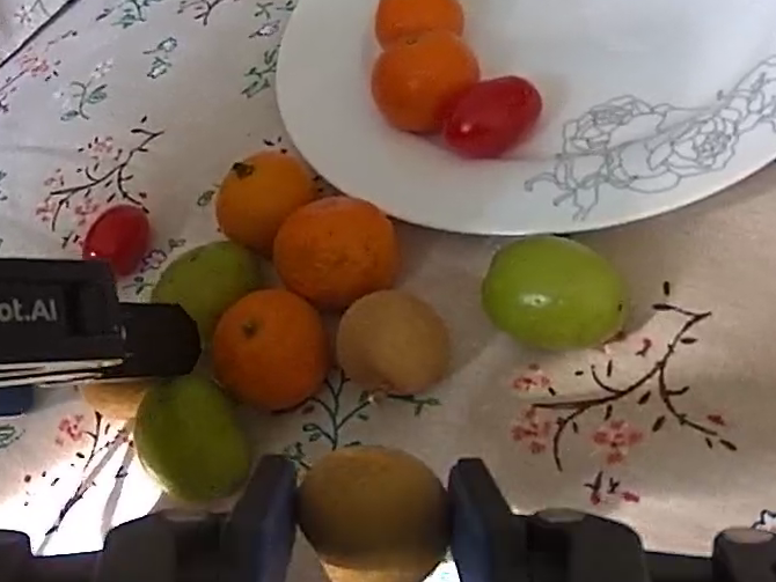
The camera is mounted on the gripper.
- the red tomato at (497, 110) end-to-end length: 3.1 cm
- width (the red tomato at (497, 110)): 2.1 cm
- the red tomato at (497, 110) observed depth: 24.5 cm
